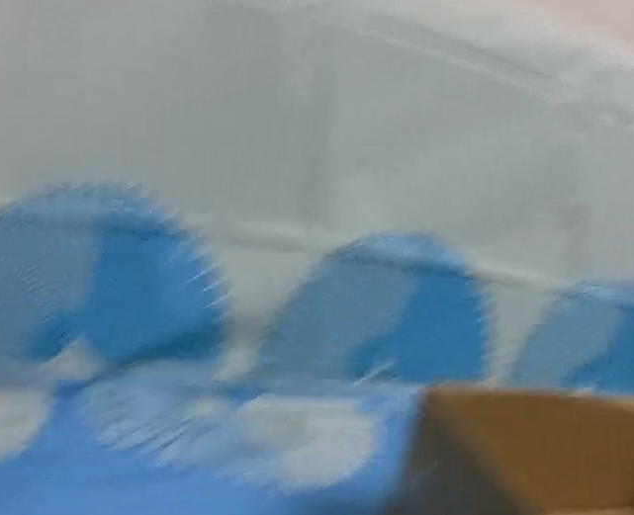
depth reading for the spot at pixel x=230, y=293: 25.2 in
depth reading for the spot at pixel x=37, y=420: 22.4 in
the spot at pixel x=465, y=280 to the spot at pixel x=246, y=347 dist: 9.4 in
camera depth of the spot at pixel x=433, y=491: 17.4 in
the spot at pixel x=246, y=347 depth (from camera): 25.8 in
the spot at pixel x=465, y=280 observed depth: 29.3 in
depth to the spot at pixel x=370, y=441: 25.0 in
